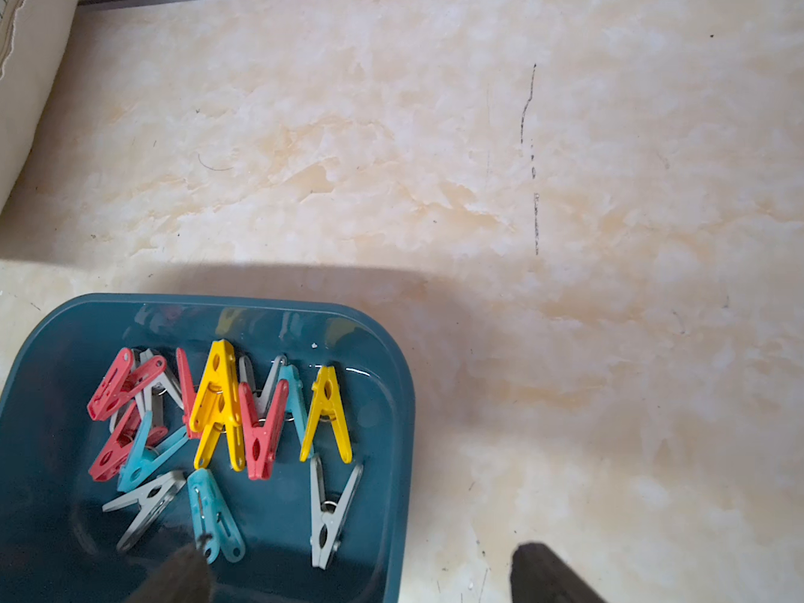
- If the blue clothespin seen at 213,521 were removed, would the number of items to the right of the gripper, from the camera's view, go down?
= no
- After turning this image 90 degrees to the left, is the blue clothespin seen at 213,521 in the top or bottom half?
= bottom
- Would the red clothespin seen at 261,438 get closer to the centre if the camera's view shifted right?
= no
